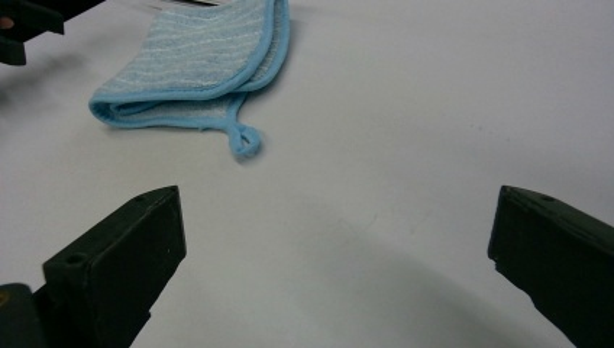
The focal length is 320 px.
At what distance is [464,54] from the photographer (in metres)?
0.22

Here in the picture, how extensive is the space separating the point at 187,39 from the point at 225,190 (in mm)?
181

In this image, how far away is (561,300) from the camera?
2.73 inches

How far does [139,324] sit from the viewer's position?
0.232 feet

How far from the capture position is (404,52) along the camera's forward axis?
0.23 m

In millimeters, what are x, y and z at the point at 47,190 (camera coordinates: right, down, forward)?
(-196, 13, 236)

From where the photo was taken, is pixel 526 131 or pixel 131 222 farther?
pixel 526 131

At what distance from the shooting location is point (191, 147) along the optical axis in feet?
0.74

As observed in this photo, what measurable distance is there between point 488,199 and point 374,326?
79 millimetres

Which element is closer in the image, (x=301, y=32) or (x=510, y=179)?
(x=510, y=179)

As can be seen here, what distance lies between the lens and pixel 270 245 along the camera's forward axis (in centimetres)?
16.0

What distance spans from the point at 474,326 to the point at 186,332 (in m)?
0.12

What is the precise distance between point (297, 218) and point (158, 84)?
0.16 m

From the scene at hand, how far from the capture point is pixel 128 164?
9.11 inches

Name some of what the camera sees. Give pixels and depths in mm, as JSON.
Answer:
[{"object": "cloth", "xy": [196, 65], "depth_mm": 256}]

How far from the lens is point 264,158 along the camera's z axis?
20.0cm

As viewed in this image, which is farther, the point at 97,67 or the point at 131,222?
the point at 97,67

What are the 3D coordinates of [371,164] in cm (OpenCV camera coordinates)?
(3.6, -0.5, 17.7)
